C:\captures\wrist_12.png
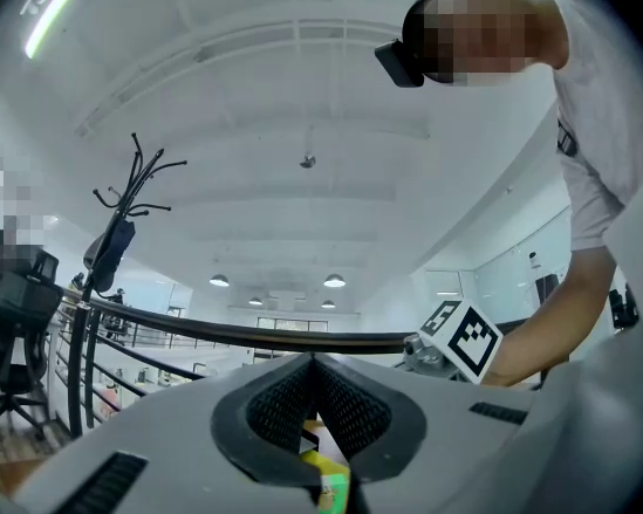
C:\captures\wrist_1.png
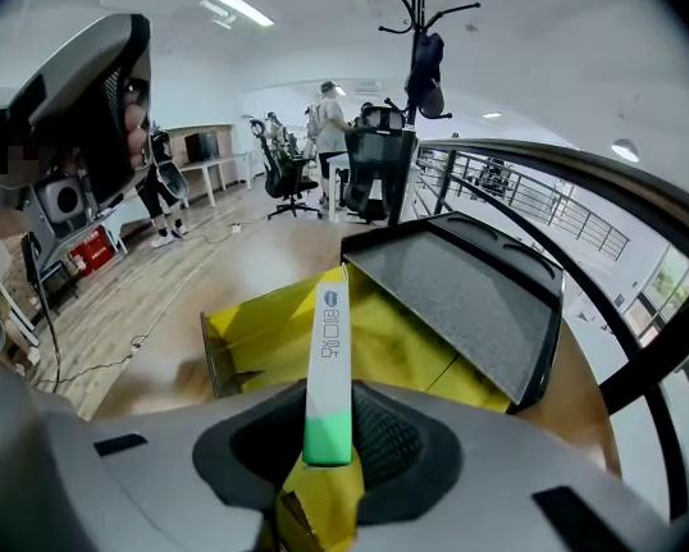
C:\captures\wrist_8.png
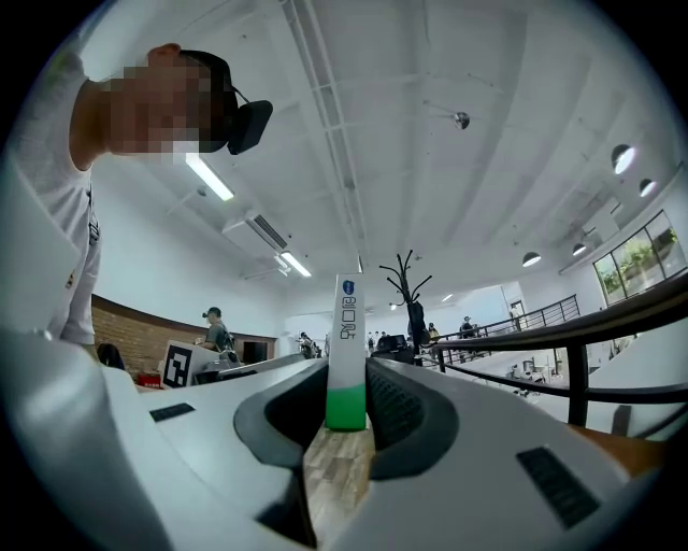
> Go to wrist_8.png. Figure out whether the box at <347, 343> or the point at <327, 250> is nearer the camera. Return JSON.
{"estimate": "box at <347, 343>"}
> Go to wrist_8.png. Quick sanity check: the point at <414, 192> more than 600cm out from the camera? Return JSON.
{"estimate": false}
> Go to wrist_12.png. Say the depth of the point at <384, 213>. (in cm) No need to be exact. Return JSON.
{"estimate_cm": 425}
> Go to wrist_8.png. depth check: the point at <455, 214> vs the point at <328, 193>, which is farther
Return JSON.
{"estimate": "point at <455, 214>"}
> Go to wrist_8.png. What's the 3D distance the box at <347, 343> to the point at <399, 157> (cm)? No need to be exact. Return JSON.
{"estimate_cm": 331}
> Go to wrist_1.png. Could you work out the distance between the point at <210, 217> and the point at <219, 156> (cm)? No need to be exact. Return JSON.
{"estimate_cm": 150}
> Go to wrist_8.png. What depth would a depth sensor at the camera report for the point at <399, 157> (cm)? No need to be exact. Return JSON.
{"estimate_cm": 241}
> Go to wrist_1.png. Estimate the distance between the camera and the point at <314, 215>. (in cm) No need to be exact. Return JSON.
{"estimate_cm": 258}
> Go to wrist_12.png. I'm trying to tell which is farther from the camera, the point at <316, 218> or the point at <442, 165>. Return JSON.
{"estimate": "point at <316, 218>"}
